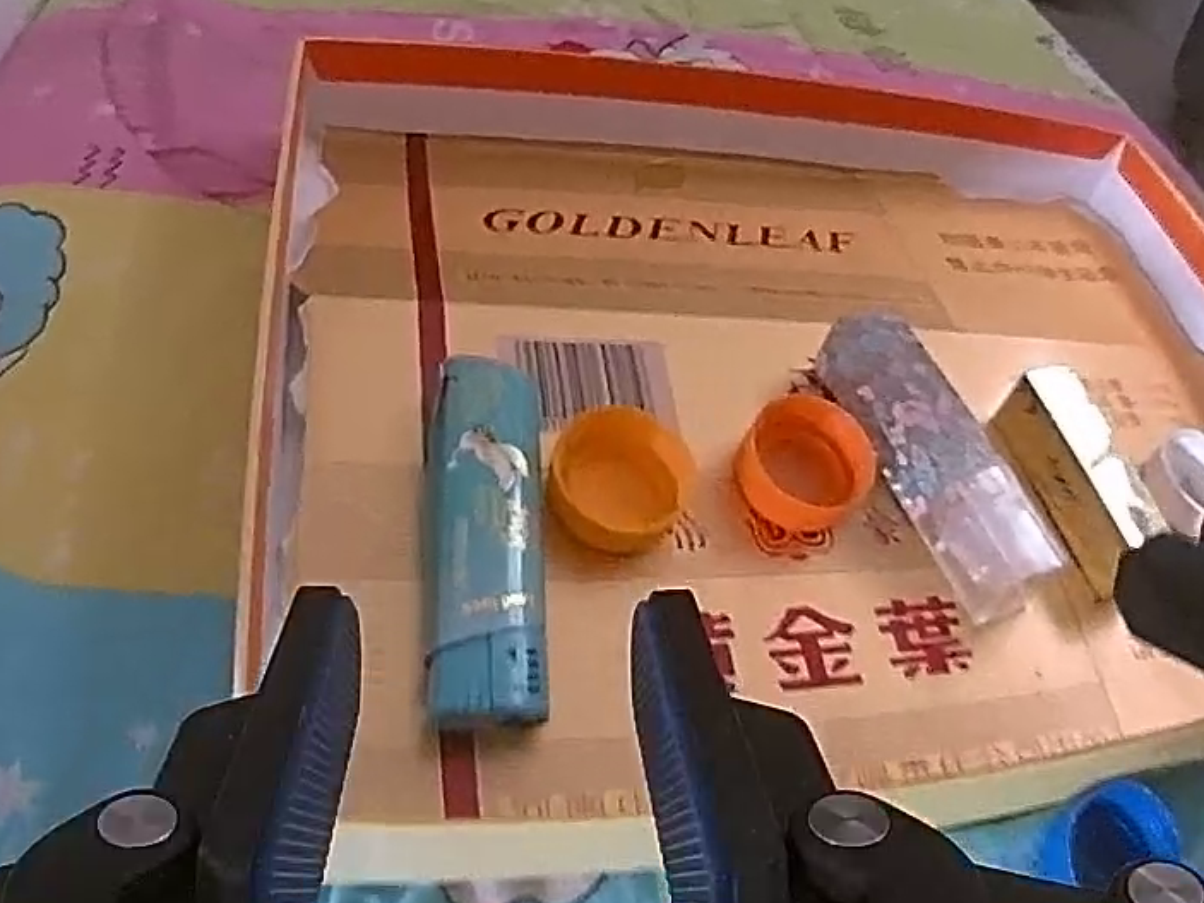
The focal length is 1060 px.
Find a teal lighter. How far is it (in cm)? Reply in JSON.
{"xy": [488, 674], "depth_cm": 18.1}
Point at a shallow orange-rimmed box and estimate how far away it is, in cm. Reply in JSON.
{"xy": [954, 722], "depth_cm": 19.8}
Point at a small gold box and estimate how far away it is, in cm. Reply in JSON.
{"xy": [1050, 427], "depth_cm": 24.0}
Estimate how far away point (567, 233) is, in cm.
29.3
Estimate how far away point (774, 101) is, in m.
0.32
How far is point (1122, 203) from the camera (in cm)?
34.3
